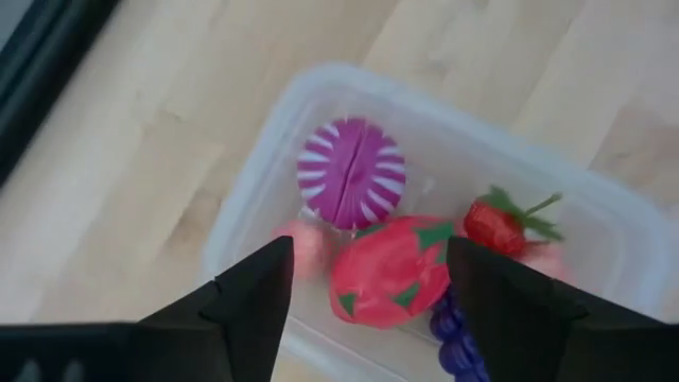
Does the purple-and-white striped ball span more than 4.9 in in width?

No

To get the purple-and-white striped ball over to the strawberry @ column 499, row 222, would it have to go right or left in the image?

right

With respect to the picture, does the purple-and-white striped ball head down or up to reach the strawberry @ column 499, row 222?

down

